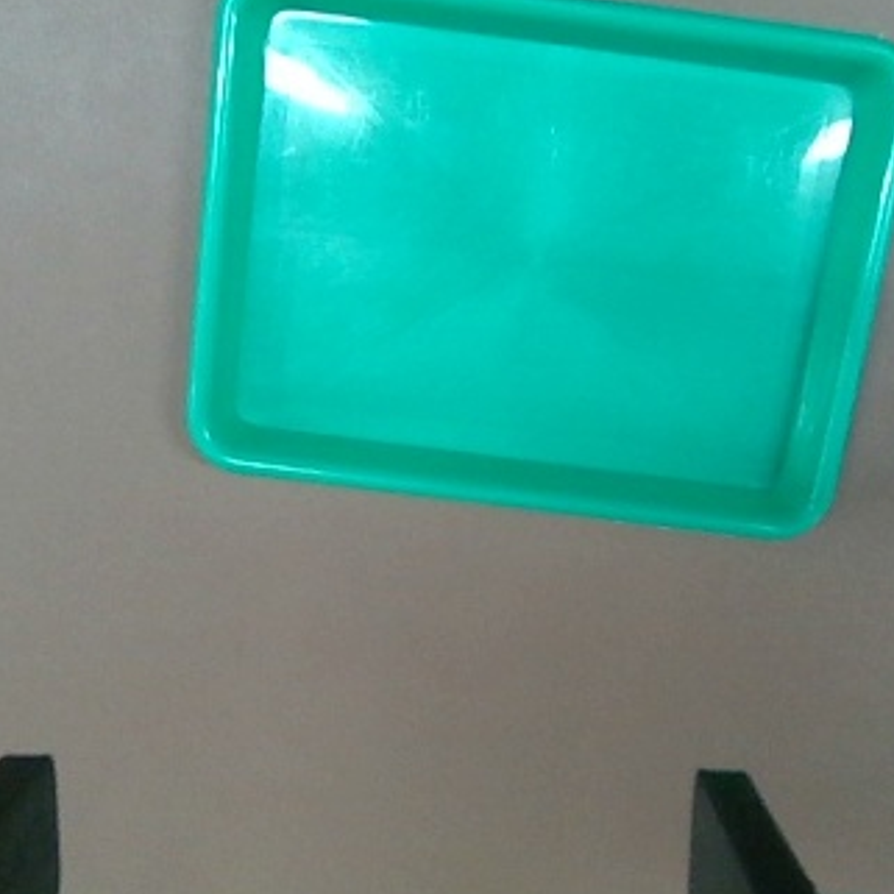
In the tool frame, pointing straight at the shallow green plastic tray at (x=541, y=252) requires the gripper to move up.
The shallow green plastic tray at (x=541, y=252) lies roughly 424 millimetres from the fingertips.
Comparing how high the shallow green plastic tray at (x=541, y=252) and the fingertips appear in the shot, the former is higher.
